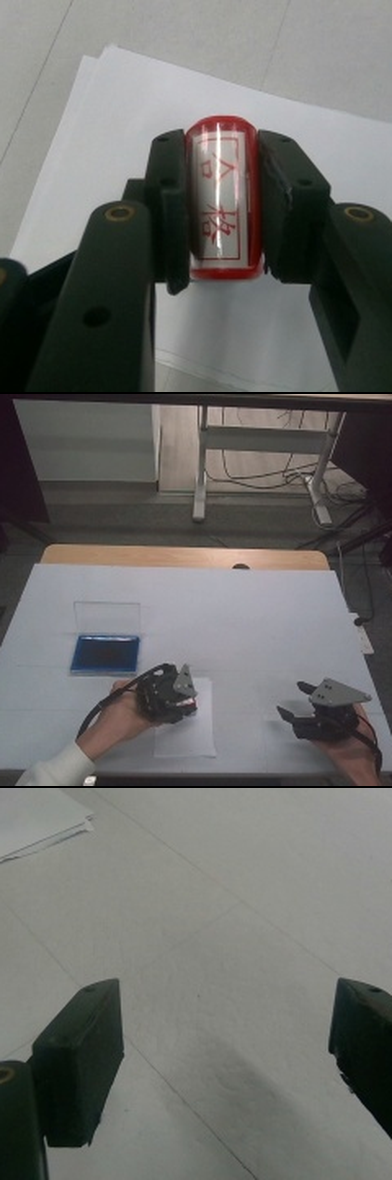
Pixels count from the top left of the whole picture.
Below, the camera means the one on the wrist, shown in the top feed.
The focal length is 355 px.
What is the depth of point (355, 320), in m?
0.073
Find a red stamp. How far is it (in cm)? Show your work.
Location: (222, 203)
Edges: (220, 116), (227, 277)
Size in pixels = sqrt((227 - 220)^2 + (277 - 116)^2) = 161 px
Real size ≈ 4.8 cm
Depth = focal length * real size / size in pixels = 355 * 4.8 / 161 = 10.6 cm
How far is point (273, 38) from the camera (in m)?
0.144
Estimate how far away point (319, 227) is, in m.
0.085
